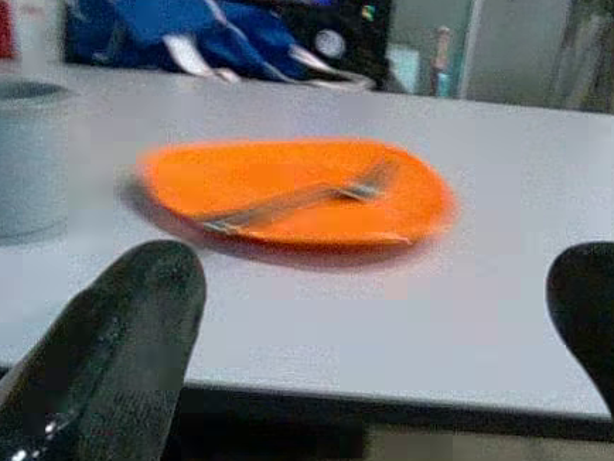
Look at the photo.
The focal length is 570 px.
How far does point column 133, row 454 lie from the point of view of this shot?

Approx. 7.2 cm.

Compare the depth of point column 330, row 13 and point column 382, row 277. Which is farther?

Point column 330, row 13.

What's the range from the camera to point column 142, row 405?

Approx. 7.4 cm.

